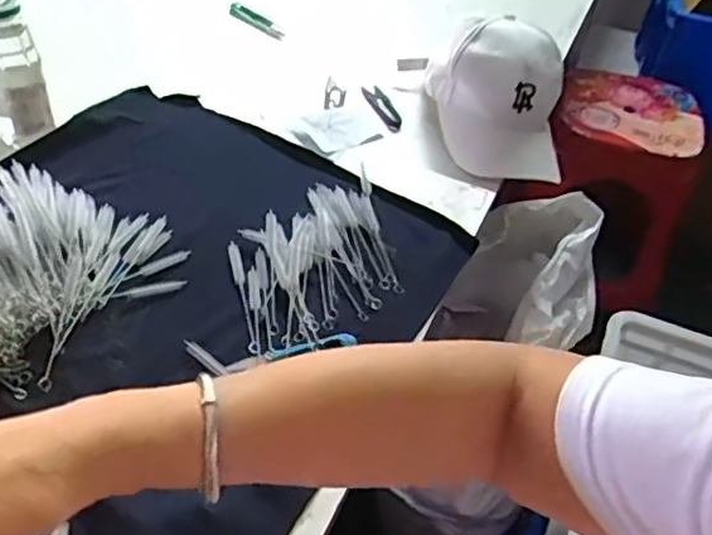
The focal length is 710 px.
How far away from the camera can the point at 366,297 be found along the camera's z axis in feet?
2.20

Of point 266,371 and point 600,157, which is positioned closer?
point 266,371

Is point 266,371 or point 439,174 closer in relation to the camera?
point 266,371

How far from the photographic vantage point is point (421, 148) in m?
0.85

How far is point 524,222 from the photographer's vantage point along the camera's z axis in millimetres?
987

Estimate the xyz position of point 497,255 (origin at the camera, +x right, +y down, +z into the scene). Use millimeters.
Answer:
(207, -18, 1054)

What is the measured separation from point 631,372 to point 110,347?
425 mm

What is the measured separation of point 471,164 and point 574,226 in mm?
191

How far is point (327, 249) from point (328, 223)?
0.04 m

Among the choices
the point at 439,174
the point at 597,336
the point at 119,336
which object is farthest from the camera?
the point at 597,336

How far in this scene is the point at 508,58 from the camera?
82.9cm

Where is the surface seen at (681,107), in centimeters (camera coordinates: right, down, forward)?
(57.4, -28.2, 127.7)

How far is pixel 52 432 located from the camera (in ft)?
0.93

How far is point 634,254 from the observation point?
1438mm

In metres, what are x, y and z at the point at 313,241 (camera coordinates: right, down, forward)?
(-0.042, -0.025, 0.698)

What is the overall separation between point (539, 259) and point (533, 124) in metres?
0.27

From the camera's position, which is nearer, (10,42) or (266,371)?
(266,371)

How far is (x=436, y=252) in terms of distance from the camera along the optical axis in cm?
72.1

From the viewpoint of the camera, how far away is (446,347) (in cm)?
37.6

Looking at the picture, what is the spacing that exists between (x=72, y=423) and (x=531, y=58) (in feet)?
2.33

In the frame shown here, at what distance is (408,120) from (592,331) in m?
0.35

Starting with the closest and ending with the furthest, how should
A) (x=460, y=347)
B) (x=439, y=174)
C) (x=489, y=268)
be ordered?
(x=460, y=347) → (x=439, y=174) → (x=489, y=268)

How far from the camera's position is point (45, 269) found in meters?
0.62
